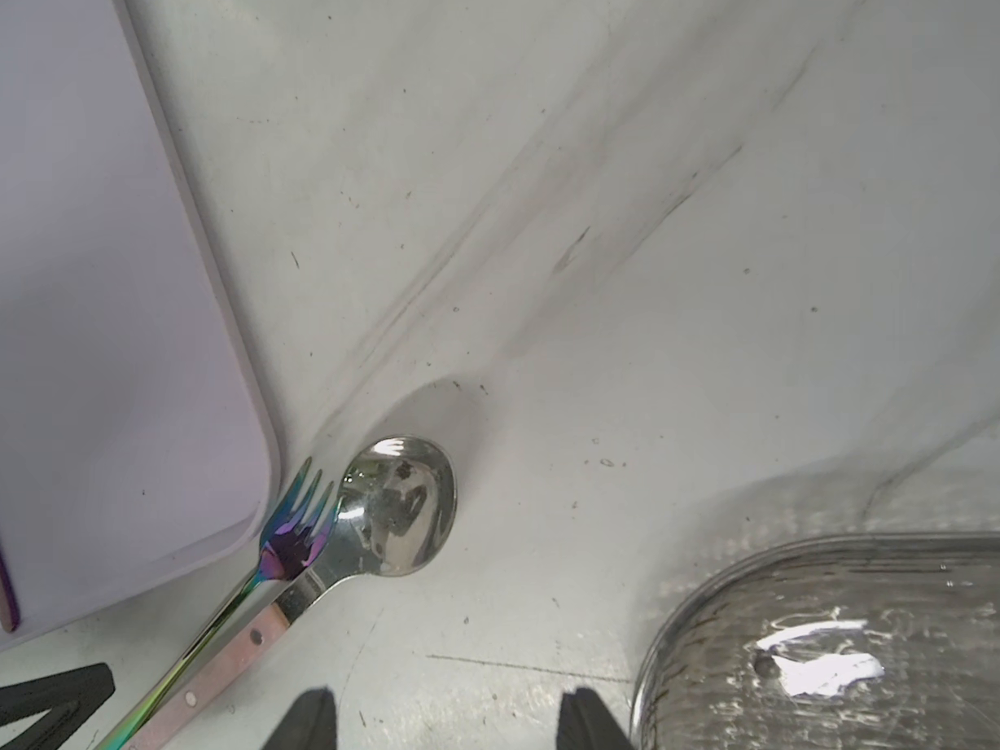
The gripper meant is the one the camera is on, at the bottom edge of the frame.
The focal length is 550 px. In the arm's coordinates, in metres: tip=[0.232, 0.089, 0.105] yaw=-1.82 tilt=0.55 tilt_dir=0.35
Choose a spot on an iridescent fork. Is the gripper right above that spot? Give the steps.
Iridescent fork: pixel (298, 526)
Going straight down, the gripper lands at: (545, 567)
Error right in the picture ≈ -0.092 m
Error up in the picture ≈ 0.006 m
Picture right, in the arm's axes = (cos(yaw), sin(yaw)) = (cos(-1.82), sin(-1.82)) = (-0.247, -0.969)
Picture up, in the arm's axes = (-sin(yaw), cos(yaw)) = (0.969, -0.247)
Move = error right × picture right + error up × picture up = -0.092 × (-0.247, -0.969) + 0.006 × (0.969, -0.247) = (0.029, 0.088) m
New position = tip + move = (0.232, 0.089) + (0.029, 0.088) = (0.261, 0.177) m
Length of the move = √(0.029² + 0.088²) = 0.093 m
Lined up (within 0.02 m)? 0.093 ≥ 0.02, so no
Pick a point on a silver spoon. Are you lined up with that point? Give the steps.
Silver spoon: pixel (396, 489)
Going straight down, the gripper lands at: (545, 567)
Error right in the picture ≈ -0.044 m
Error up in the picture ≈ 0.025 m
Picture right, in the arm's axes = (cos(yaw), sin(yaw)) = (cos(-1.82), sin(-1.82)) = (-0.247, -0.969)
Picture up, in the arm's axes = (-sin(yaw), cos(yaw)) = (0.969, -0.247)
Move = error right × picture right + error up × picture up = -0.044 × (-0.247, -0.969) + 0.025 × (0.969, -0.247) = (0.035, 0.036) m
New position = tip + move = (0.232, 0.089) + (0.035, 0.036) = (0.267, 0.125) m
Length of the move = √(0.035² + 0.036²) = 0.050 m
Lined up (within 0.02 m)? 0.050 ≥ 0.02, so no
